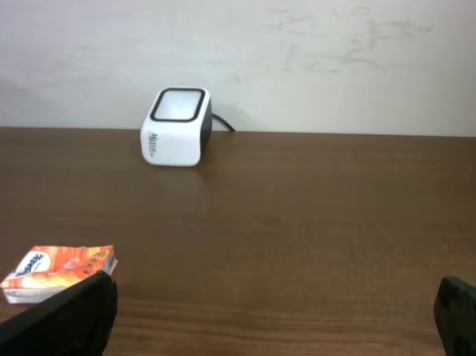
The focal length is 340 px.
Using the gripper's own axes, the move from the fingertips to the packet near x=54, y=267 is 0.194 meters to the left, 0.128 meters down and 0.156 meters forward.
